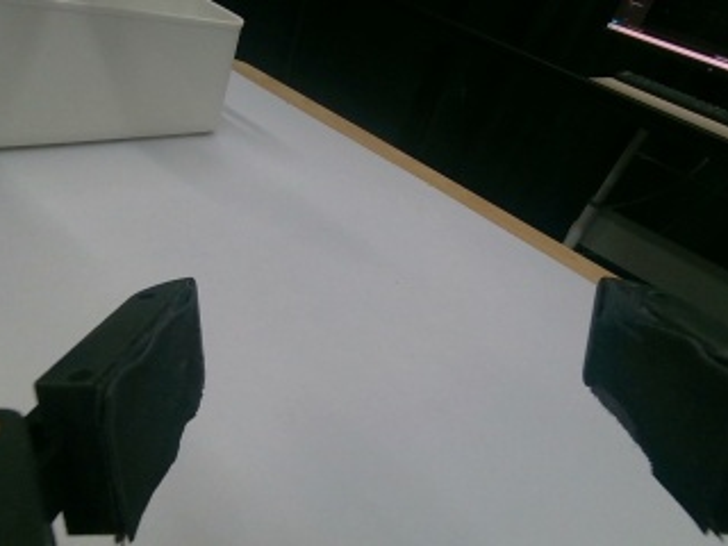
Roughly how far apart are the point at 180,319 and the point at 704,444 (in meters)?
0.080

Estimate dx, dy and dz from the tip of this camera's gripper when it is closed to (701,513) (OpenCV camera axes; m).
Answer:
(0.043, 0.026, -0.041)

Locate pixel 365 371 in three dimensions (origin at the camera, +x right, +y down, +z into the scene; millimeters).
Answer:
(0, 51, 256)

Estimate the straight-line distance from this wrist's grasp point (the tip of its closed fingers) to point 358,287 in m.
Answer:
0.202

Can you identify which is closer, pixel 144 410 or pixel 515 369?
pixel 144 410

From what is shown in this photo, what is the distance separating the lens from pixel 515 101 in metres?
1.871

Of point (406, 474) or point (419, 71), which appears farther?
point (419, 71)

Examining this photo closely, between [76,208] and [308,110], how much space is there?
39.5 cm

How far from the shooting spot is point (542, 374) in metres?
0.305

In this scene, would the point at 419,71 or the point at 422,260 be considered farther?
the point at 419,71

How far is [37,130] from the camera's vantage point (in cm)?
31.3

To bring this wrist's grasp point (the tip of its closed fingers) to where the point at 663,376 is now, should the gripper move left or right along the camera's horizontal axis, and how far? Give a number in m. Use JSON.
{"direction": "right", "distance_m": 0.041}

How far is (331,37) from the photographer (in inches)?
58.61

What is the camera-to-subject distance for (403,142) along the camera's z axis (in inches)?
64.79

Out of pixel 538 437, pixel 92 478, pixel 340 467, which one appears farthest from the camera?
pixel 538 437

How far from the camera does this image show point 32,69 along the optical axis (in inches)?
11.35

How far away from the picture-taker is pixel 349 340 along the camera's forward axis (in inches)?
10.70

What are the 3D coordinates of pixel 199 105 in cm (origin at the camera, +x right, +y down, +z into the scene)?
(-13.3, -13.5, 39.4)

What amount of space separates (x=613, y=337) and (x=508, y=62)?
3.773 ft

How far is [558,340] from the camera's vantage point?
34.2 cm

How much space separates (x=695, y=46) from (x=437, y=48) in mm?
690

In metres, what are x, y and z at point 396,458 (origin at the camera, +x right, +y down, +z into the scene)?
(0.015, 0.082, 0.219)

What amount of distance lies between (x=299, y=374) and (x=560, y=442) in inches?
5.61

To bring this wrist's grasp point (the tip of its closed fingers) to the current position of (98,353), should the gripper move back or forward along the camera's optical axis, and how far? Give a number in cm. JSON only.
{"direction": "back", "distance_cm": 4.7}

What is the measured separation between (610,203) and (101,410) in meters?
1.818

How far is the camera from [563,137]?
182.8cm

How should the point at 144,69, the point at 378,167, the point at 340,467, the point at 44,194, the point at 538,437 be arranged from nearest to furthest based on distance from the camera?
the point at 340,467
the point at 538,437
the point at 44,194
the point at 144,69
the point at 378,167
